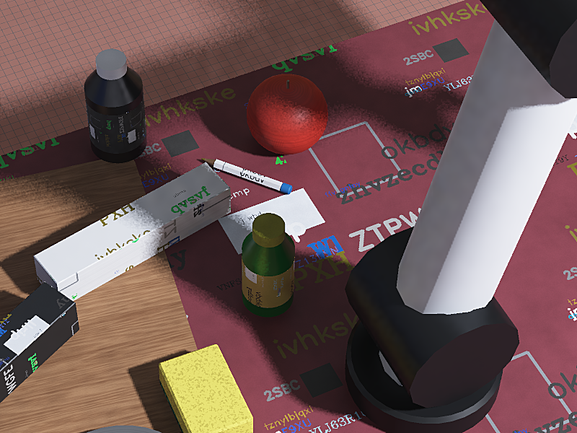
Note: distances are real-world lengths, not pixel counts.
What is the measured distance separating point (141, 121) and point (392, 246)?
0.348m

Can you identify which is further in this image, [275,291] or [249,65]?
[249,65]

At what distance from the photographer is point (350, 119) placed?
164.9 cm

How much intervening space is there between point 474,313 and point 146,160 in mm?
445

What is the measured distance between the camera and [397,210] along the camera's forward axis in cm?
157.1

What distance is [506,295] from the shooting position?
4.941ft

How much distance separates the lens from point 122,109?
154.4 cm

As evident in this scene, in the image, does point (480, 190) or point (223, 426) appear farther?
point (223, 426)

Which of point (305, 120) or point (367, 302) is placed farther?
point (305, 120)

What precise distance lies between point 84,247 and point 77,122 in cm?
103.0

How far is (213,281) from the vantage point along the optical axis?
151.0cm

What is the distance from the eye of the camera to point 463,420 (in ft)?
4.545

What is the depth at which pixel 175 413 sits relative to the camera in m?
1.401

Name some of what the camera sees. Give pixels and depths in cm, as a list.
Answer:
- box (134, 232): 149.6 cm

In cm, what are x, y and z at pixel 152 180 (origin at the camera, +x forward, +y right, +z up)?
(159.0, -13.8, 3.6)

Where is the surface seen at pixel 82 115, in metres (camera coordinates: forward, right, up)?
(2.498, -0.329, 0.162)

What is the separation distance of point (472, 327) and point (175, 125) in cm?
47.2

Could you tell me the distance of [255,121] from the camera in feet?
5.165
